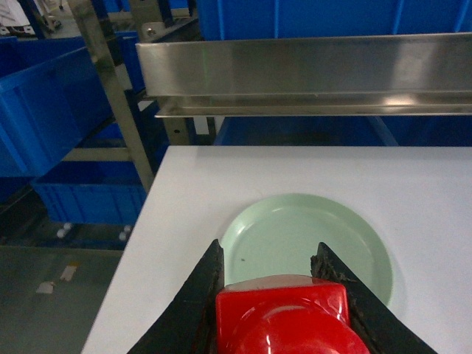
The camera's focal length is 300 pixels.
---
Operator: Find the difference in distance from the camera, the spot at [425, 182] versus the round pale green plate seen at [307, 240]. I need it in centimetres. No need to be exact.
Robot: about 6 cm
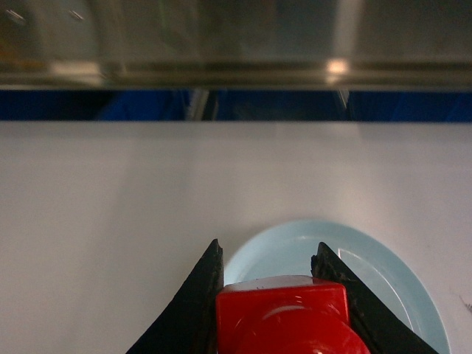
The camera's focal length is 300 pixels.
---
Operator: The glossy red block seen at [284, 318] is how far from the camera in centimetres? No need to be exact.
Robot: about 7 cm
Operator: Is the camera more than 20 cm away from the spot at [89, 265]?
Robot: yes
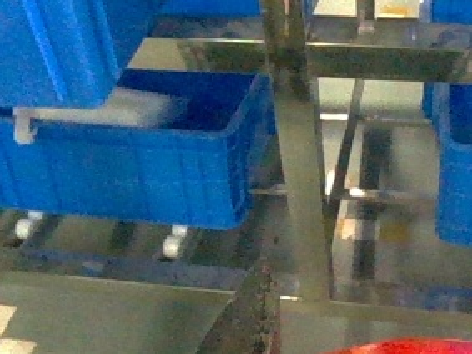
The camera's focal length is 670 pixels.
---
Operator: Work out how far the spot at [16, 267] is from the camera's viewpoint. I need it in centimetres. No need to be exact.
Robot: about 99 cm
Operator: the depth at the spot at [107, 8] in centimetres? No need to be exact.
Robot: about 50 cm
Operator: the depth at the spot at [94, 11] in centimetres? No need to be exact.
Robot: about 48 cm
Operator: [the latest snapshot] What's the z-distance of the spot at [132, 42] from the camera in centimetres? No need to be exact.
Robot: about 56 cm
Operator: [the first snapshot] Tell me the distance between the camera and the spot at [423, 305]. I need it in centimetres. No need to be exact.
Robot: about 29 cm
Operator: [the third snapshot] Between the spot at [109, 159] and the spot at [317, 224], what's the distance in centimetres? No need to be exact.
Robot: about 34 cm
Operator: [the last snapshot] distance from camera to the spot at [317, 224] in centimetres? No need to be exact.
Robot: about 76 cm
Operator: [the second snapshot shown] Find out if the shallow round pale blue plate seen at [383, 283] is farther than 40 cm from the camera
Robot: no
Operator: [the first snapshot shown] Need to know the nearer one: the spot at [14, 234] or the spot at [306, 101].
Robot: the spot at [306, 101]
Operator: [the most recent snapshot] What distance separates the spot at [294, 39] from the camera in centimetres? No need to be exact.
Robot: about 57 cm
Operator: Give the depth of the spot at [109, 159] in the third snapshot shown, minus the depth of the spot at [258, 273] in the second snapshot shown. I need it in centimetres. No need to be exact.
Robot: 68 cm
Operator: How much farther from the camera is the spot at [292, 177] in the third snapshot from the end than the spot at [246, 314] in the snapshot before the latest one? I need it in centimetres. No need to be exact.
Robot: 36 cm
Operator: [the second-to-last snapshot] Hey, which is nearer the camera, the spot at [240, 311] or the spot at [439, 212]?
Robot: the spot at [240, 311]
